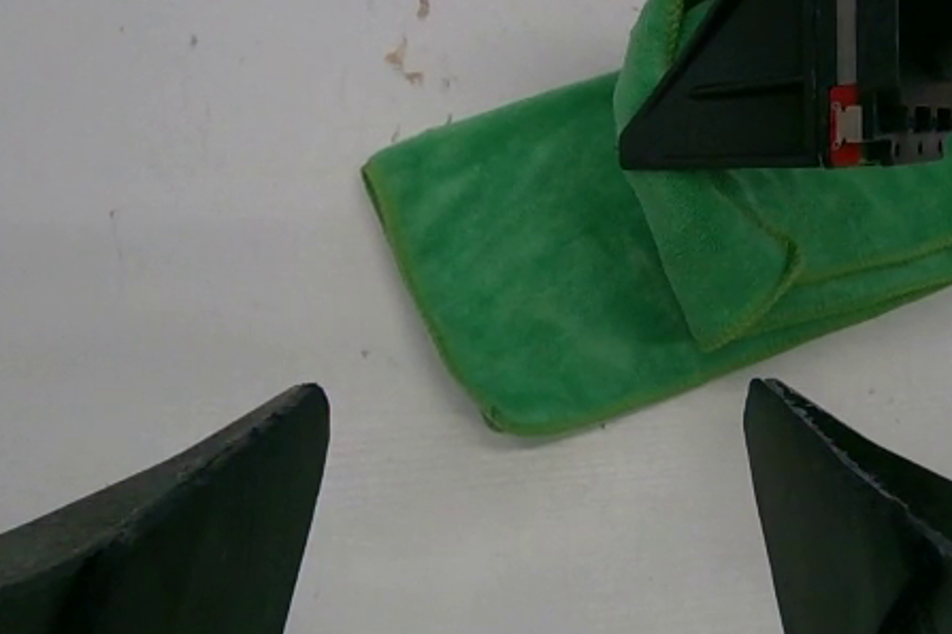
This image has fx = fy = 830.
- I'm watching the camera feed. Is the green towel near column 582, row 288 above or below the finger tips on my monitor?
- above
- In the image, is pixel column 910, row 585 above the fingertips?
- no
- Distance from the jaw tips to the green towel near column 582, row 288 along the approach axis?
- about 14.6 centimeters
